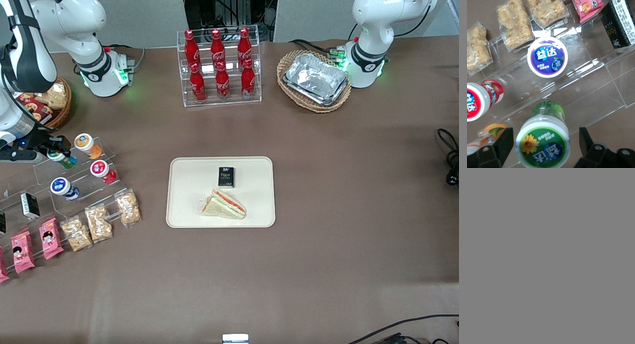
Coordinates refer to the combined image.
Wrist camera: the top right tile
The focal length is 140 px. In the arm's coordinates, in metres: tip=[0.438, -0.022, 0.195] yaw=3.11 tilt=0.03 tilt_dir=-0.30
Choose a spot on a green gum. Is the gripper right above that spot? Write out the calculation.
Green gum: pixel (543, 145)
Spot straight below the gripper: (547, 130)
Error right in the image ≈ -0.002 m
Error up in the image ≈ -0.002 m
Image right, in the arm's axes = (cos(yaw), sin(yaw)) = (cos(3.11), sin(3.11)) = (-1.000, 0.032)
Image up, in the arm's axes = (-sin(yaw), cos(yaw)) = (-0.032, -1.000)
Move = error right × image right + error up × image up = -0.002 × (-1.000, 0.032) + (-0.002) × (-0.032, -1.000) = (0.002, 0.002) m
Target = tip + move = (0.438, -0.022) + (0.002, 0.002) = (0.440, -0.020) m
Distance to move = √(0.002² + 0.002²) = 0.003 m
Lined up (within 0.02 m)? 0.003 < 0.02, so yes
